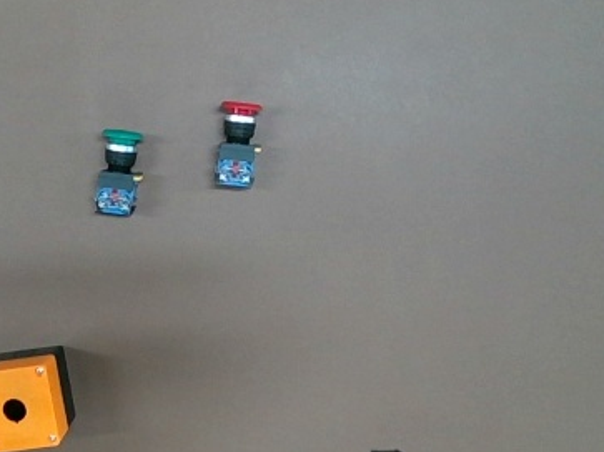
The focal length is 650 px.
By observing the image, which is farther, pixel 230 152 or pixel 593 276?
pixel 593 276

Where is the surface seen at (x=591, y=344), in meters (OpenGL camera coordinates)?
(0.287, -0.119, -0.679)

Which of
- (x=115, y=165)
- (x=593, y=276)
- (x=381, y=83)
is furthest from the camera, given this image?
(x=593, y=276)

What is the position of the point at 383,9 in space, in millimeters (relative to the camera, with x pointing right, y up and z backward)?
(75, 203, -616)

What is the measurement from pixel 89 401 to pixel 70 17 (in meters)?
0.38

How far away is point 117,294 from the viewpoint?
0.62 metres

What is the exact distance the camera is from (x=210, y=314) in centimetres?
63.4

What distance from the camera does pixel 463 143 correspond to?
0.64m

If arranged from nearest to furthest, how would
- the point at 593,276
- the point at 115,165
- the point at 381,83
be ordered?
the point at 115,165, the point at 381,83, the point at 593,276

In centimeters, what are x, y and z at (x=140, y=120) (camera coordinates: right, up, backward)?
(-15.5, 10.1, -60.4)

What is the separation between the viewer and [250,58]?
1.996 feet

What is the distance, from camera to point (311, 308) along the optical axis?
644 mm

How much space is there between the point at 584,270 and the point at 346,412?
0.27 metres

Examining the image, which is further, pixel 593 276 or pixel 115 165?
pixel 593 276

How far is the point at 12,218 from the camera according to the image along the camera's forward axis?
0.60 m

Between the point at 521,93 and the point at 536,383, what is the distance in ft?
0.95

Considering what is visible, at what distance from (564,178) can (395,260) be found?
7.11 inches

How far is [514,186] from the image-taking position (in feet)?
2.13

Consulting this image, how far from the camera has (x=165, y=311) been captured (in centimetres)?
62.9

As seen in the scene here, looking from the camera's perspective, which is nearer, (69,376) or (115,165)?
(115,165)

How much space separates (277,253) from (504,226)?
0.22 meters

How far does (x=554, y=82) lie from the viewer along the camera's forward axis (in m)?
0.64

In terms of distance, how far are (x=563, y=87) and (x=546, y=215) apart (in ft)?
0.40
